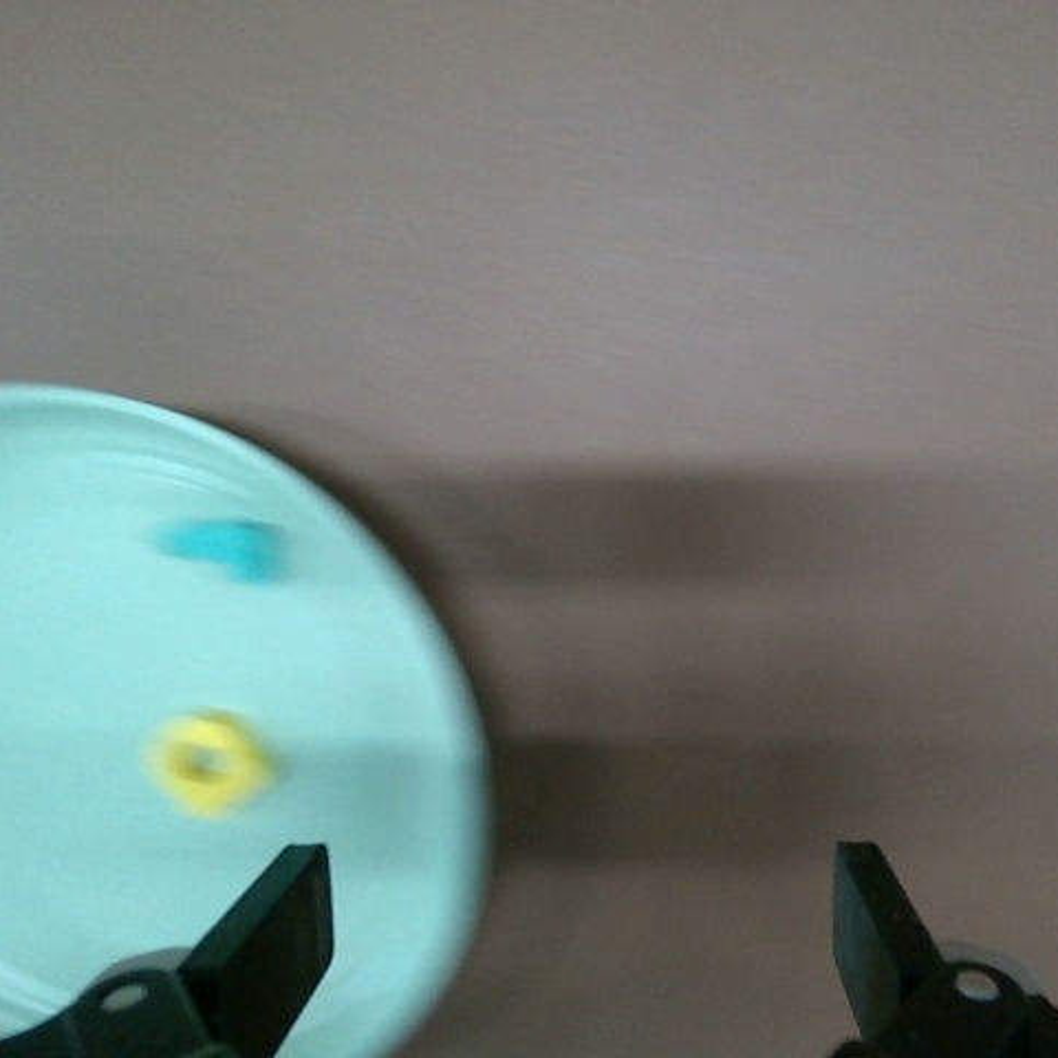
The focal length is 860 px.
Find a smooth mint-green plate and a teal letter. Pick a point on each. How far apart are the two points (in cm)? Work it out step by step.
Smooth mint-green plate: at (62, 664), depth: about 22.4 cm
Teal letter: at (225, 545), depth: about 21.4 cm
Offset across the image: about 5.8 cm
Depth offset = 22.4 - 21.4 = 1.0 cm
Straight-line distance = sqrt(offset across the image^2 + depth offset^2) = sqrt(5.8^2 + 1.0^2) = 5.9 cm
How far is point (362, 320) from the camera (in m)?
0.214
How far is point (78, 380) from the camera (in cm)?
21.8
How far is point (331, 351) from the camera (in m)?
0.215
